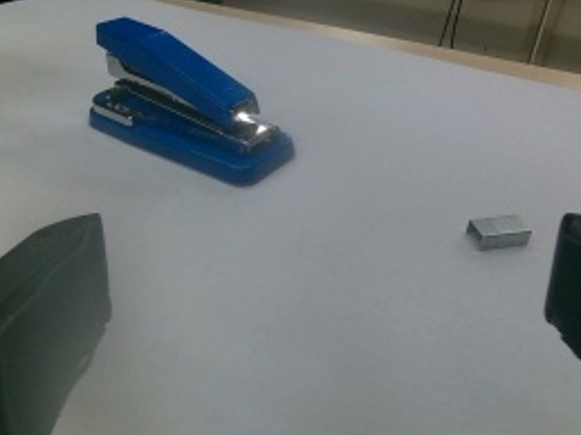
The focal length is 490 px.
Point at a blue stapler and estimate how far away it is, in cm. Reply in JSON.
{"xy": [176, 108], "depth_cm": 27.8}
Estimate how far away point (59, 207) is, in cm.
23.8
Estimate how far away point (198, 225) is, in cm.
22.7
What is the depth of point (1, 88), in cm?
35.8
